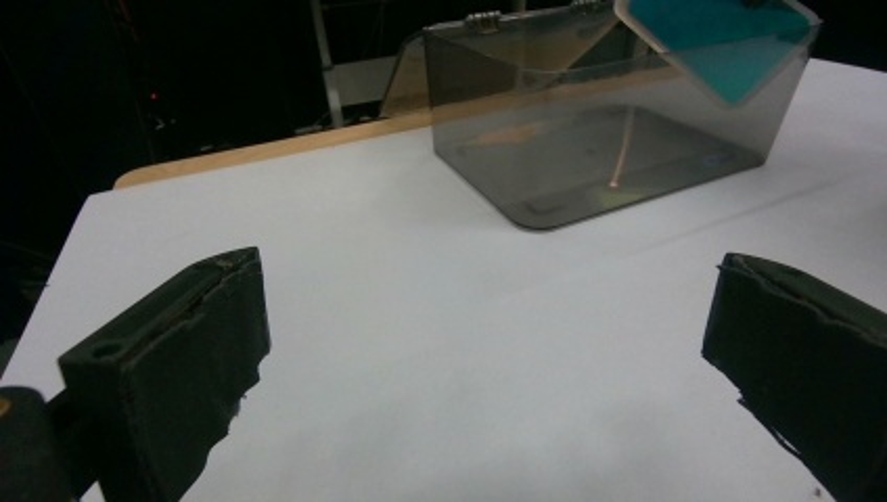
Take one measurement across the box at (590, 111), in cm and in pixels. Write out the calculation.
Actual span ≈ 25.9 cm
Opposite edges: (434, 131), (795, 87)
Span in pixels = sqrt((795 - 434)^2 + (131 - 87)^2) = 364 px
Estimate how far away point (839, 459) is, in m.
0.068
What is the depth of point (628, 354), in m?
0.205
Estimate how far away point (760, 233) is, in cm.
27.5
